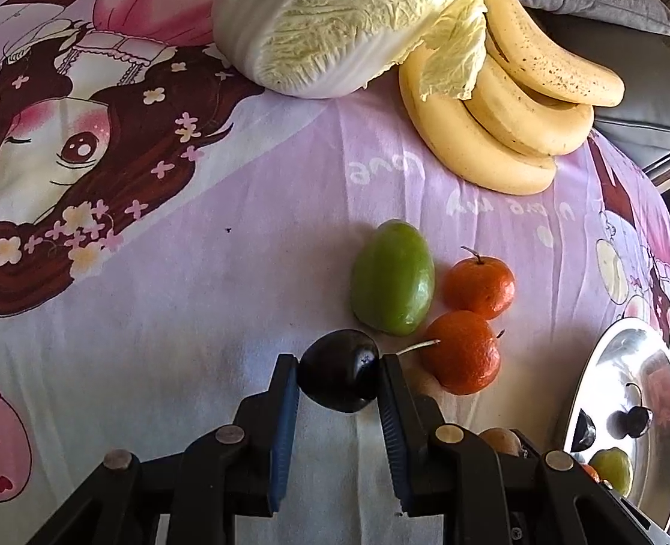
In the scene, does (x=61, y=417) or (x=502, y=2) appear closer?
(x=61, y=417)

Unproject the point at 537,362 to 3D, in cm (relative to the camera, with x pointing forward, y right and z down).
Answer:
(19.8, 12.5, 5.5)

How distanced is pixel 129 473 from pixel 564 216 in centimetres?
32.3

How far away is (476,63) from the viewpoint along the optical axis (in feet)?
0.448

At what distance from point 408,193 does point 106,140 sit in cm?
16.5

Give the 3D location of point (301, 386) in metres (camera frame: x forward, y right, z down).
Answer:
(0.118, -0.011, 0.038)

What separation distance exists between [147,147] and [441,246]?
165mm

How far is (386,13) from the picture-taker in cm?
12.4

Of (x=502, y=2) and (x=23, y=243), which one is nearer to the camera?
(x=23, y=243)

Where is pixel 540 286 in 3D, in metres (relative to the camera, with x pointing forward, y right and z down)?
(0.218, 0.137, 0.010)

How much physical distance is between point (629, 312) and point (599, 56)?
393 millimetres

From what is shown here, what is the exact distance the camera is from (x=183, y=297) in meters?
0.143

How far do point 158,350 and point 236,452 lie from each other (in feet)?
0.259

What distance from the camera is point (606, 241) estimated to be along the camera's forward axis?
0.911 feet

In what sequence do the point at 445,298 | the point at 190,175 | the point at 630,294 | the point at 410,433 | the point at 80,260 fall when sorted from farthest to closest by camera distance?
the point at 630,294 → the point at 445,298 → the point at 190,175 → the point at 80,260 → the point at 410,433

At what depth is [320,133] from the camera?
19.4cm

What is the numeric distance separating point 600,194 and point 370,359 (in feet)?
1.136

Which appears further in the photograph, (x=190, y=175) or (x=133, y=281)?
(x=190, y=175)

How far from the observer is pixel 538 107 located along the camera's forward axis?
19.5 centimetres

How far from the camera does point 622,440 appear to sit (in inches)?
8.41

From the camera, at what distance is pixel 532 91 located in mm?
203

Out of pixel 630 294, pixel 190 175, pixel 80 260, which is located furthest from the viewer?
pixel 630 294

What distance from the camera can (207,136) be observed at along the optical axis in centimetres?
17.1
